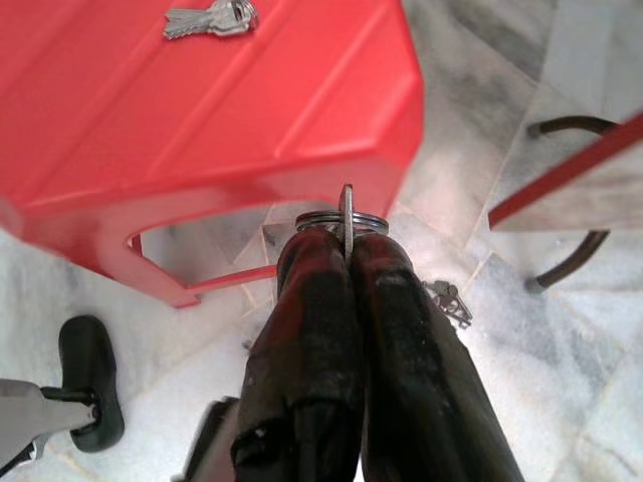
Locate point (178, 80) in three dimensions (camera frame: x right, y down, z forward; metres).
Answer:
(-0.078, -0.086, 0.221)

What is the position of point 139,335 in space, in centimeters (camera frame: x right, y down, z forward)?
(-27.6, 15.0, 61.7)

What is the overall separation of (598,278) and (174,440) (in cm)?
72.1

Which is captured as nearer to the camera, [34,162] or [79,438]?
[34,162]

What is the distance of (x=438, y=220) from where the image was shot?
66.9cm

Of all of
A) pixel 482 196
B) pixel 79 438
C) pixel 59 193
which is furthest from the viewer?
pixel 482 196

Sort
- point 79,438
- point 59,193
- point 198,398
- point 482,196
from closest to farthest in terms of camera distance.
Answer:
1. point 59,193
2. point 79,438
3. point 198,398
4. point 482,196

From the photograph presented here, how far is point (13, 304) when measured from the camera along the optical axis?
2.030 feet

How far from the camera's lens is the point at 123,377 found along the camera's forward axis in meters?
0.608

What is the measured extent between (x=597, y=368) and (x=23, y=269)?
0.921 metres

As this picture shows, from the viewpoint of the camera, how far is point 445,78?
2.348 feet

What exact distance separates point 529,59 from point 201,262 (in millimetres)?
682

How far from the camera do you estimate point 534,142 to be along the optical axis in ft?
2.308

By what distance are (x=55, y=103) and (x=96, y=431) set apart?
484 millimetres

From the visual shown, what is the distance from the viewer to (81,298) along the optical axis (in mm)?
622

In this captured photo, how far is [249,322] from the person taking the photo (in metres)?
0.625

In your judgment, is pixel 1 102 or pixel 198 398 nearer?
pixel 1 102

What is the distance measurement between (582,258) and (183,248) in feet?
1.910

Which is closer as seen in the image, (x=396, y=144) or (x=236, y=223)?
(x=396, y=144)

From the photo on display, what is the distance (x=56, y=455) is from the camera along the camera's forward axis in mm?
590

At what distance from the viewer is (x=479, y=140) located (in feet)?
2.291

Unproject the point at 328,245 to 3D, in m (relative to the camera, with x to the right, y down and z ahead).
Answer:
(0.002, 0.002, 0.099)

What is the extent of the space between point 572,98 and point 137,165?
0.779m
